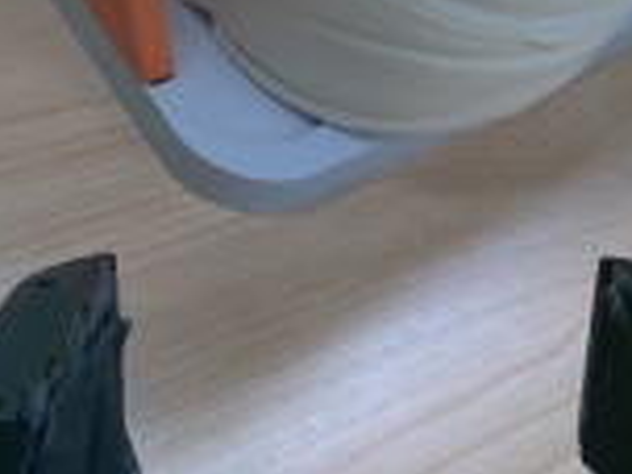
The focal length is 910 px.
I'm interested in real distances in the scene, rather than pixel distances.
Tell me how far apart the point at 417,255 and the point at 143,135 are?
0.061 meters

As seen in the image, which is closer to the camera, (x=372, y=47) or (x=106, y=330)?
(x=106, y=330)

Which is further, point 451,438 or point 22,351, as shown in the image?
point 451,438

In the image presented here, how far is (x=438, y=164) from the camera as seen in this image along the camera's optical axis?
202mm

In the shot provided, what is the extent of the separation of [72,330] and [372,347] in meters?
0.097

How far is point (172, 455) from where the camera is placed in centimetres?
15.4

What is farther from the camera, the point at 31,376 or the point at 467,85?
the point at 467,85

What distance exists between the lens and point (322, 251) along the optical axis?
0.601ft

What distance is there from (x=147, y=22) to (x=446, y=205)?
0.240ft

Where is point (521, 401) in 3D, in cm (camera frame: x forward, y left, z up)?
(17.9, -4.0, -3.3)

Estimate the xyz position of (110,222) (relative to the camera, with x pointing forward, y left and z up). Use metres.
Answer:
(0.173, 0.040, 0.003)

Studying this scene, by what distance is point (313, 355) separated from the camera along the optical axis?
0.561 ft

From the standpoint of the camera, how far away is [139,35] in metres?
0.171

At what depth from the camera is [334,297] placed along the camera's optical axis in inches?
7.03

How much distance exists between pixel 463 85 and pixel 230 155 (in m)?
0.045

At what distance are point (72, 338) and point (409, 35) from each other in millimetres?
96

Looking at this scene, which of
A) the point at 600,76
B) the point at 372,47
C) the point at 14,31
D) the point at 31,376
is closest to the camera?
the point at 31,376

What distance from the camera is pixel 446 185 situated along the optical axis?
0.200 m

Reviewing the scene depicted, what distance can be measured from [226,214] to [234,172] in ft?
0.037

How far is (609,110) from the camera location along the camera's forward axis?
0.741ft

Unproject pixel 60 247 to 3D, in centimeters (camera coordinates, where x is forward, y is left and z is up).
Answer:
(16.7, 4.8, -0.2)

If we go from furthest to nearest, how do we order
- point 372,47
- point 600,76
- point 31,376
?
1. point 600,76
2. point 372,47
3. point 31,376

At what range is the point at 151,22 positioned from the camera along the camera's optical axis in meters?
0.171
